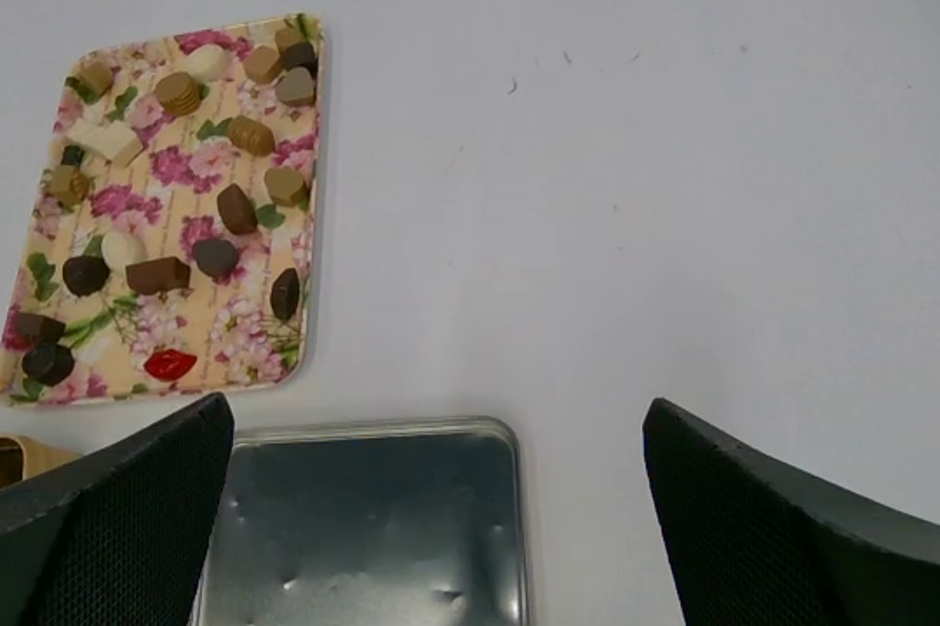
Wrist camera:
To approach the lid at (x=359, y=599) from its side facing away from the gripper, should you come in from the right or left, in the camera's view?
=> left
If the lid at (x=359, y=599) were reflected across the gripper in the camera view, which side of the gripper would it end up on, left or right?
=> right
